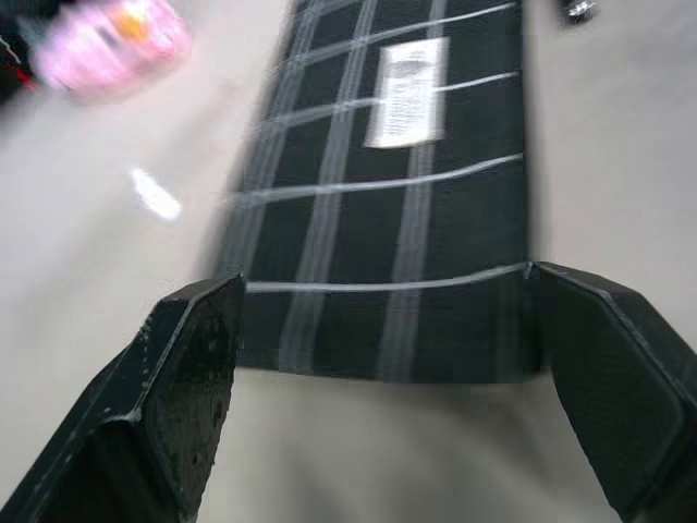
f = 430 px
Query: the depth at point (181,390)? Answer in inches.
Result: Approximately 2.6 inches.
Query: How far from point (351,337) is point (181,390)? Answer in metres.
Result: That's roughly 0.063 metres.
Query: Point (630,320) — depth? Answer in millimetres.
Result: Its depth is about 65 millimetres.
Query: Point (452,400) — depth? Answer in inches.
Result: It's about 4.3 inches away.
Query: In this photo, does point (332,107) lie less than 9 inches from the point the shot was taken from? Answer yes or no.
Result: Yes
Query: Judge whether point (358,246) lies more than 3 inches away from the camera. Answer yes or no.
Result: Yes
